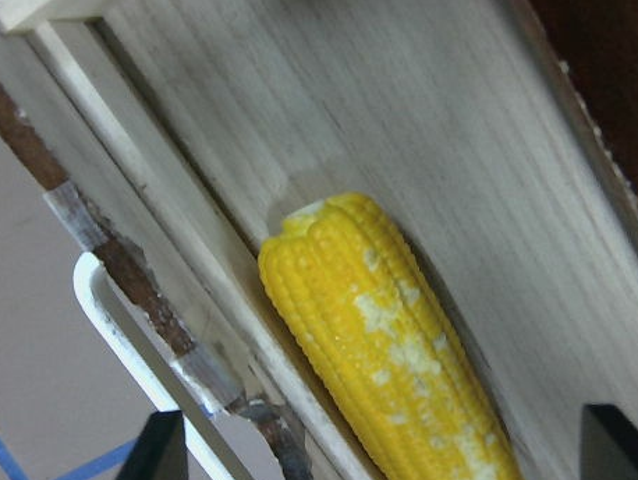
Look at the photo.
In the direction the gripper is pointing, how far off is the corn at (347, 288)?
The corn at (347, 288): 4.8 cm.
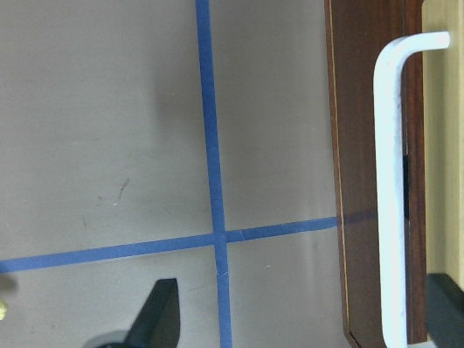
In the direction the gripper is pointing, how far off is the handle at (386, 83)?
The handle at (386, 83): 5.1 cm.
